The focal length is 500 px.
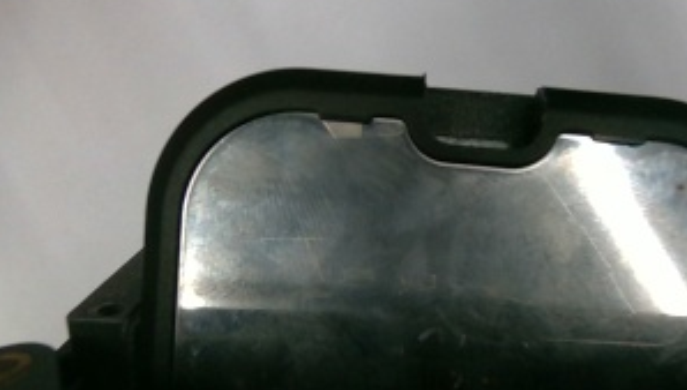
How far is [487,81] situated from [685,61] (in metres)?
0.063

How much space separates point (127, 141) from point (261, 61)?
0.048 meters

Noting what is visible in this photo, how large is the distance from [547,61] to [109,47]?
13.3 centimetres

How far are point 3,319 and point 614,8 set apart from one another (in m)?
0.213

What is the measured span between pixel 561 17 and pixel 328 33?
2.82 inches

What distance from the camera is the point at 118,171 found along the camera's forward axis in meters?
0.157

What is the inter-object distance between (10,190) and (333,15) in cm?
11.3

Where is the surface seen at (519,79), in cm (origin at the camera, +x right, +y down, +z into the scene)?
(5.4, -3.6, 15.2)

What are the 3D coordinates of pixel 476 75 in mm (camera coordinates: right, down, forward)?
(41, -37, 153)

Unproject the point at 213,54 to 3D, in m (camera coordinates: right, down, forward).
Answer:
(-0.039, -0.043, 0.155)

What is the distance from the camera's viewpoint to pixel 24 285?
0.160m

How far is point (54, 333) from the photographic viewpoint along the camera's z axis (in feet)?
0.525

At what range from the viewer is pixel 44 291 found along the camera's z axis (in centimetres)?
16.0

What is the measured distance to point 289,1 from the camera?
0.153 meters

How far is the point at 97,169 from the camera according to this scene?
0.157 meters

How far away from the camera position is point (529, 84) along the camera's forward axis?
0.499 ft

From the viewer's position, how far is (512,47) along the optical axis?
152 millimetres

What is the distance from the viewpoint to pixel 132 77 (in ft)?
0.511
